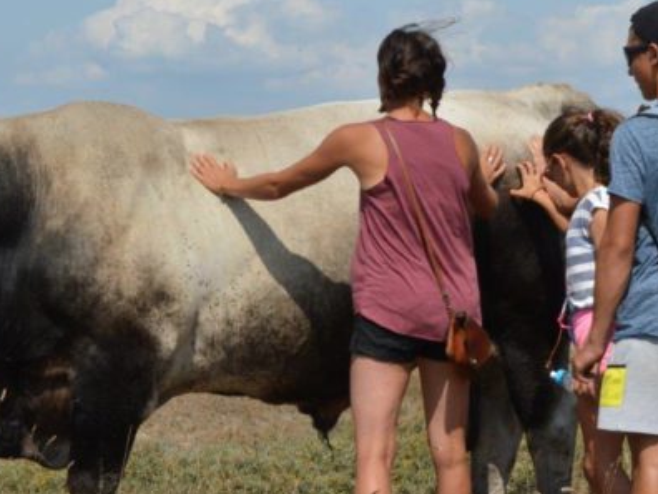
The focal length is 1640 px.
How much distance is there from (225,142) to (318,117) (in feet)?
1.89

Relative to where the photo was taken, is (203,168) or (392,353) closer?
(392,353)

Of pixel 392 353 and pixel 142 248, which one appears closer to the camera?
pixel 392 353

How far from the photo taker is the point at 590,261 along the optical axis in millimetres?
6632

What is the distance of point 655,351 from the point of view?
221 inches

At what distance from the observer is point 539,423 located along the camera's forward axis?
838cm

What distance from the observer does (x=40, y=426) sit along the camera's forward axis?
7.71 meters

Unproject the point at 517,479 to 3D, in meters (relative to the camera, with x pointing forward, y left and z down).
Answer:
(11.17, -1.28, 1.58)

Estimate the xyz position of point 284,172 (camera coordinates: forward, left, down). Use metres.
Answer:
(6.94, 0.19, -0.32)

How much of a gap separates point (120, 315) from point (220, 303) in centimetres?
51

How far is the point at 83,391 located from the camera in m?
7.47

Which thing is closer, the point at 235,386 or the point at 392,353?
the point at 392,353

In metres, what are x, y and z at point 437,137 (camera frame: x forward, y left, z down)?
(6.50, -0.43, -0.43)

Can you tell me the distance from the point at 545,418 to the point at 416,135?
95.9 inches

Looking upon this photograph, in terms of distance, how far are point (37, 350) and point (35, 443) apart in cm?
48

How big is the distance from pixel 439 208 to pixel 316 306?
5.27 ft

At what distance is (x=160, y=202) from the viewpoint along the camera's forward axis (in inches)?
304

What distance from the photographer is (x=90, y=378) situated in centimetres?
748

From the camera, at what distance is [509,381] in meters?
8.37

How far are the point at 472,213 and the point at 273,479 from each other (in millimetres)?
4214

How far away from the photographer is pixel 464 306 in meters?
6.47
